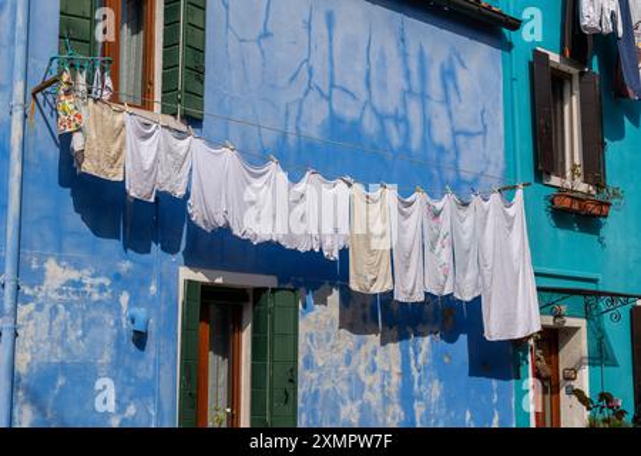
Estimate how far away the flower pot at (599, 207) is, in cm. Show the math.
Endpoints: (584, 205), (611, 205)
Real size ≈ 33.5 cm
Apparent size = 611 − 584 = 27 px
Focal length ≈ 1050 px
Distance = focal length × real size ÷ apparent size = 1050 × 33.5 ÷ 27 = 1302.8 cm
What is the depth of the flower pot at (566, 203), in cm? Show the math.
Endpoints: (550, 200), (580, 206)
Real size ≈ 37.6 cm
Apparent size = √((580 − 550)² + (206 − 200)²) = 31 px
Distance = focal length × real size ÷ apparent size = 1050 × 37.6 ÷ 31 = 1273.5 cm
